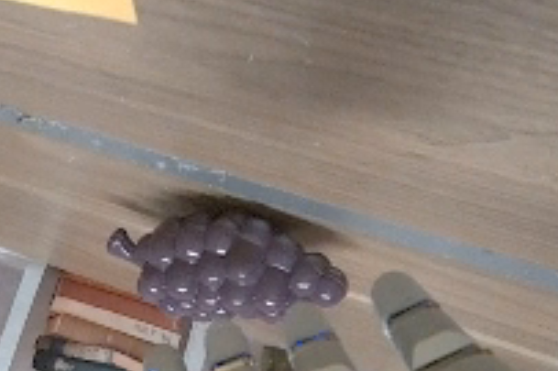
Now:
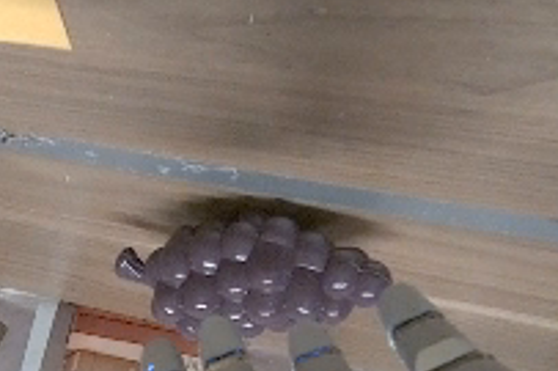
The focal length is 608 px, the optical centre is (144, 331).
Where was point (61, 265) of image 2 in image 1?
[53, 232]
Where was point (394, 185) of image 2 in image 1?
[358, 205]
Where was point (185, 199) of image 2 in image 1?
[176, 191]
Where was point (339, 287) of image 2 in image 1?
[303, 287]
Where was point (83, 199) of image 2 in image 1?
[85, 178]
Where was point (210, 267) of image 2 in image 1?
[193, 256]
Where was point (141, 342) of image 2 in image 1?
[122, 313]
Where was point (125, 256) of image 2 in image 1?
[117, 237]
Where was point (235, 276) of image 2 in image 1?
[214, 266]
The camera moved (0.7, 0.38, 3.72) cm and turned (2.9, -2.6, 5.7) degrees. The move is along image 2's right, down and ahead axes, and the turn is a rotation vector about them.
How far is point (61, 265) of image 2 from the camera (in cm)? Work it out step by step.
Same point in image 1: (53, 232)
Lens distortion: small, but non-square pixels can throw off triangulation
Estimated depth ≈ 45.7 cm
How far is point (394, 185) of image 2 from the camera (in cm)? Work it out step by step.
Same point in image 1: (358, 205)
Lens distortion: small, but non-square pixels can throw off triangulation
Estimated depth ≈ 24.8 cm
